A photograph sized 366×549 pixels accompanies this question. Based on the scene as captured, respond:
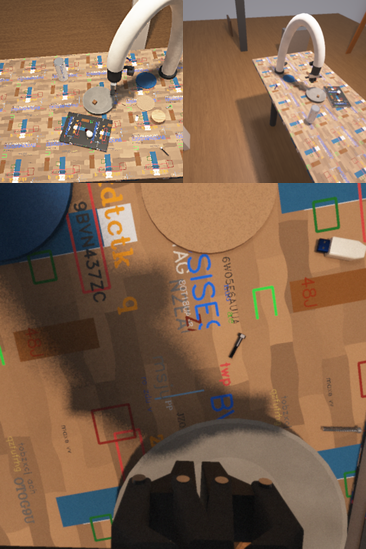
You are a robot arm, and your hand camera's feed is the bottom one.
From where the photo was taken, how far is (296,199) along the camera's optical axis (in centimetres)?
18.5

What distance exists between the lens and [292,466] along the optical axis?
19.4 cm

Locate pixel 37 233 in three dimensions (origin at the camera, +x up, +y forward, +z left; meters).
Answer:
(0.084, 0.182, 0.092)

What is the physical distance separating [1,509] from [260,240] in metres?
0.261

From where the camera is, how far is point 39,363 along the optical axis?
0.196 m

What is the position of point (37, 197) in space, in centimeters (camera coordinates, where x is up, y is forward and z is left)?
(10.5, 17.9, 9.1)

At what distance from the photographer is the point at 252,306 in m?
0.193

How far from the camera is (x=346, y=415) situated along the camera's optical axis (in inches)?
8.01

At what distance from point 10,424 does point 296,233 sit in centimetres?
23.3

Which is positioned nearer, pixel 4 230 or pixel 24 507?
pixel 4 230

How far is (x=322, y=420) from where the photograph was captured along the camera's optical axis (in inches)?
8.02

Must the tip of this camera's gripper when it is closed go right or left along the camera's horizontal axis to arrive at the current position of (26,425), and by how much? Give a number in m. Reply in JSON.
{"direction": "left", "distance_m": 0.115}

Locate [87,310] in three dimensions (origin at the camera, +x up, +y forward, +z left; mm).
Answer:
(37, 192, 63)

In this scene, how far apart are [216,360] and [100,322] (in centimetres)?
8.3

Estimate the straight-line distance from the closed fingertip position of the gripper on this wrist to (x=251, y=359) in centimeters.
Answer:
10.2

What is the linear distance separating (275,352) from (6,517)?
22.7 cm

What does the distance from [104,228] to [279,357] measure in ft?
0.472

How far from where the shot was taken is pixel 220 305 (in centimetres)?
19.3

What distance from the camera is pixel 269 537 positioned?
0.240 feet

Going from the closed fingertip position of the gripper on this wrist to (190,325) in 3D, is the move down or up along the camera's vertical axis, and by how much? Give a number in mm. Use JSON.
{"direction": "up", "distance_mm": 76}

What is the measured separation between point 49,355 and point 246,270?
0.144 metres

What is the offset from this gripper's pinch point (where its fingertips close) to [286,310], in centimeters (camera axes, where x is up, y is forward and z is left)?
(8.5, 7.3, -6.4)

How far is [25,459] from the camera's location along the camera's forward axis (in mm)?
204
